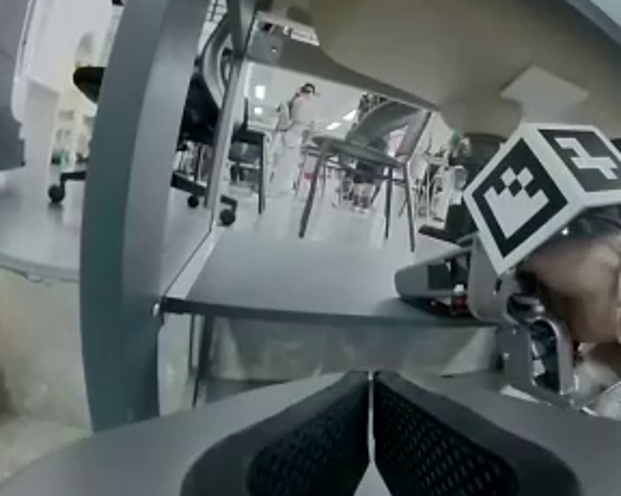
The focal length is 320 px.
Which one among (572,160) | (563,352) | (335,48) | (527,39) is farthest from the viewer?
(335,48)

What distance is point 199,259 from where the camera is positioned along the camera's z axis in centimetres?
31.5

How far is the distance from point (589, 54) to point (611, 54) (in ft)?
0.077

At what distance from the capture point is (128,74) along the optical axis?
0.107 meters

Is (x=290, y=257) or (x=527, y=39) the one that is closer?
(x=527, y=39)

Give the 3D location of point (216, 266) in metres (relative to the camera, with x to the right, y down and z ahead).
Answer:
(-0.088, 0.018, 0.306)

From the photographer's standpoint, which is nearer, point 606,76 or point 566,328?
point 566,328

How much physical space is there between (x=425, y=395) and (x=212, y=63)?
1.111 metres

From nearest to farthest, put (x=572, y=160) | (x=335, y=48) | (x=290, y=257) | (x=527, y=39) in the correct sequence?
(x=572, y=160) → (x=527, y=39) → (x=335, y=48) → (x=290, y=257)

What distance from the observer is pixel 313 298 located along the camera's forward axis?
0.847 feet

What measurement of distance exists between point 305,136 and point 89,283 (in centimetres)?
453.5

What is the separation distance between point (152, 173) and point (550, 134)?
0.678 feet

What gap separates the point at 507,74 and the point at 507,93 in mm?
34

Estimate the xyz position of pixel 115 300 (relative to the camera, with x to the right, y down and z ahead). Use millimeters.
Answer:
(-81, 23, 130)

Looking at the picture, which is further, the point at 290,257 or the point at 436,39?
the point at 290,257

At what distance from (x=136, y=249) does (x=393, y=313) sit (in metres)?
0.183

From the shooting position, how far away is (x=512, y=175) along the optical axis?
15.7 centimetres

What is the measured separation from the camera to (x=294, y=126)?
4218 millimetres

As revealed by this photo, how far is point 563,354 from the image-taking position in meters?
0.159

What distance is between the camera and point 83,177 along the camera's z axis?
102.4cm

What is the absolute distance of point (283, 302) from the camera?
241mm

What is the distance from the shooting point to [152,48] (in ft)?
0.345

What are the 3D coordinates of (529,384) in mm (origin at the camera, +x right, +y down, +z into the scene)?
(138, 94, 175)
